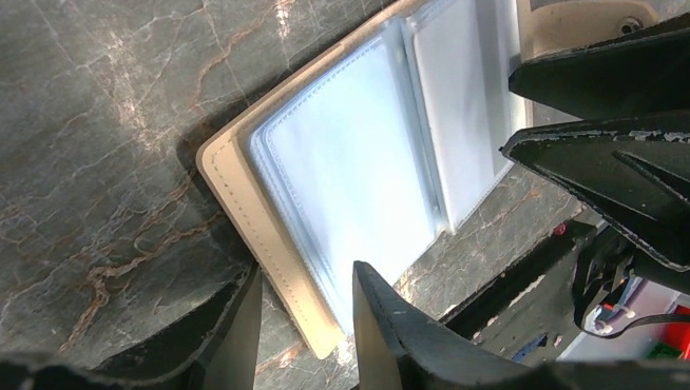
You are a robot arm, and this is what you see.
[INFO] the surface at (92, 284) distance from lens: 11.4 cm.
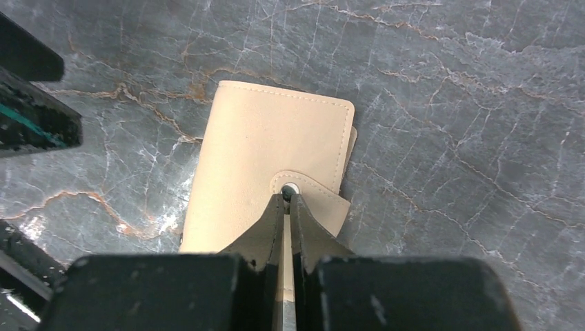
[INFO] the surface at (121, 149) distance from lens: 17.5 cm.
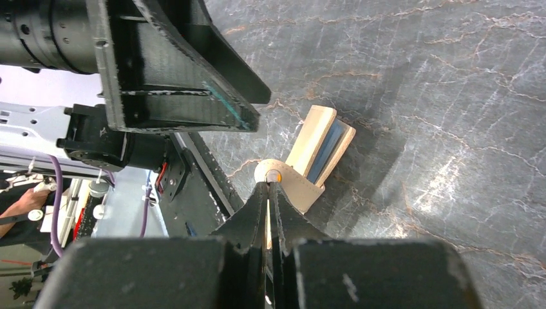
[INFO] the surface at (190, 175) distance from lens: 40.9 cm.
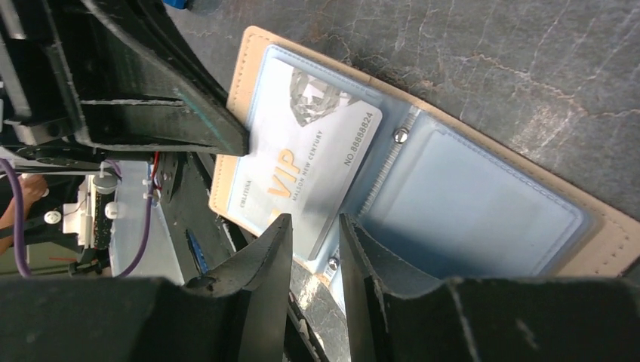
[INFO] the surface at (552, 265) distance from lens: 9.3 cm.
